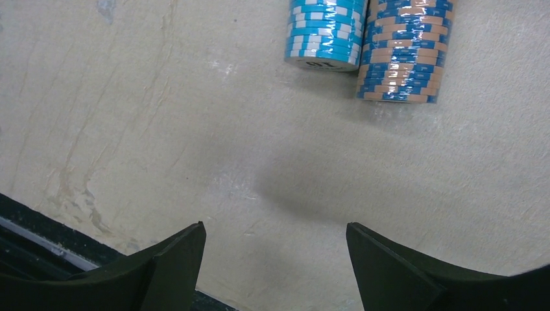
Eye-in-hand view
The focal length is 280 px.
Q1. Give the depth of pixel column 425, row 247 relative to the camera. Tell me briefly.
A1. Around 17.4cm.

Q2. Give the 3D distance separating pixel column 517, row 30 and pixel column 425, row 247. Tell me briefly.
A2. The distance is about 13.0cm.

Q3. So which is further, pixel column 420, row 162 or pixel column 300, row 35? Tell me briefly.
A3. Pixel column 420, row 162, by depth.

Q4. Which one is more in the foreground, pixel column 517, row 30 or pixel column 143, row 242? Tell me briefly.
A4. Pixel column 517, row 30 is closer.

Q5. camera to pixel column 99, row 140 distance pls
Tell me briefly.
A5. It's about 21.6cm away.

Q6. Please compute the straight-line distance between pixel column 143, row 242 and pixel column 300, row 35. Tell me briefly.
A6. They're about 19.5cm apart.

